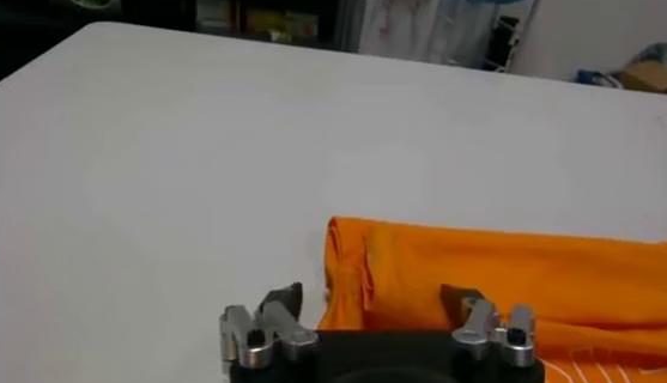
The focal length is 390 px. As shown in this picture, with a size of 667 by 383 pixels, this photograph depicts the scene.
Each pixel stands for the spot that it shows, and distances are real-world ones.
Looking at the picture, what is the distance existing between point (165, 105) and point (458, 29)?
196.3cm

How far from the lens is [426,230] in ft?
0.848

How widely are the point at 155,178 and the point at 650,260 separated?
0.365 m

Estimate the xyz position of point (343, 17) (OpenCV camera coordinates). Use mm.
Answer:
(42, -735, 1677)

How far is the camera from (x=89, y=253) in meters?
0.230

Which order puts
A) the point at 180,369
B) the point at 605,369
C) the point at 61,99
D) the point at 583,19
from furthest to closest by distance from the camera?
1. the point at 583,19
2. the point at 61,99
3. the point at 605,369
4. the point at 180,369

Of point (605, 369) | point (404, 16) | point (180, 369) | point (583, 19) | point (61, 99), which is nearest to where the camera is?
point (180, 369)

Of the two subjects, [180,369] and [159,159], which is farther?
[159,159]

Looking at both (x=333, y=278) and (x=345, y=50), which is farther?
(x=345, y=50)

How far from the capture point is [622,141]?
463mm

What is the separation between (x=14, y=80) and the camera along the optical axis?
37.6cm

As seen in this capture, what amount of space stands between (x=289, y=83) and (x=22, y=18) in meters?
0.745

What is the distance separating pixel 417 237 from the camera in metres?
0.254

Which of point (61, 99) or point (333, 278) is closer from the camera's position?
point (333, 278)

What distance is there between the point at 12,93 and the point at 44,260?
217mm

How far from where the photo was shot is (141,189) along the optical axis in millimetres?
279

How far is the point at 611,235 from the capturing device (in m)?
0.309

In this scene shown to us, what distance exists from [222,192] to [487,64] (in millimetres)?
2011

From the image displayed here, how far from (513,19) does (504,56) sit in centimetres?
17.0

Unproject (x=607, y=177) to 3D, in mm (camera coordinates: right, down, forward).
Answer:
(281, -14, 385)

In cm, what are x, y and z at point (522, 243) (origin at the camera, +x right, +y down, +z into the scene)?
(13.0, 3.6, 26.2)

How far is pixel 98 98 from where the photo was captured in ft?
1.219

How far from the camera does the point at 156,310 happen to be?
0.205 metres
